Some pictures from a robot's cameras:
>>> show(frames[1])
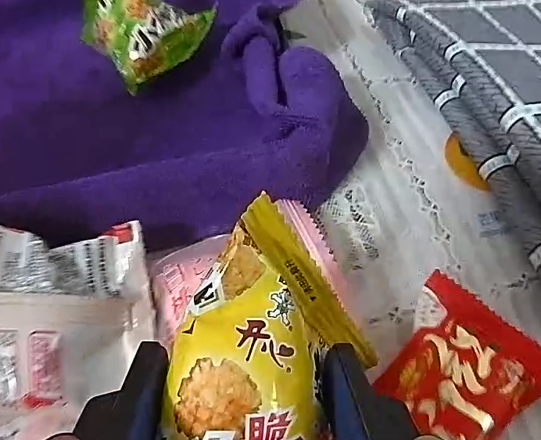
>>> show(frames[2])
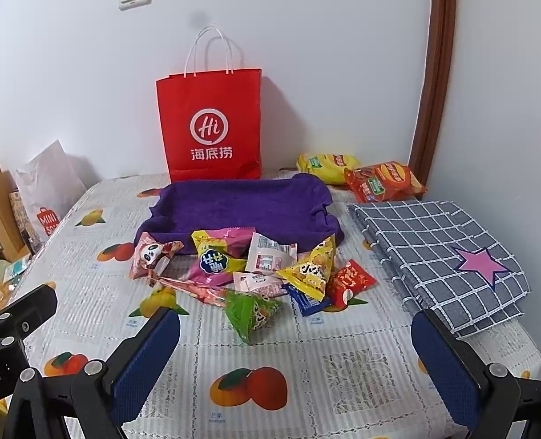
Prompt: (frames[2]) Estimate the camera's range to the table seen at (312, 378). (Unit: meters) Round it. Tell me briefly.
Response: 0.26 meters from the camera.

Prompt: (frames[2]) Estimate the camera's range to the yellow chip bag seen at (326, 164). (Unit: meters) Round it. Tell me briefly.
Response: Close to 0.66 meters.

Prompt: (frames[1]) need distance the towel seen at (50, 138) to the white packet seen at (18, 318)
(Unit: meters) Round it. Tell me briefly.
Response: Around 0.12 meters.

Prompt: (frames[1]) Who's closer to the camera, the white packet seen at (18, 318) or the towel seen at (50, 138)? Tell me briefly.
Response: The white packet, it seems.

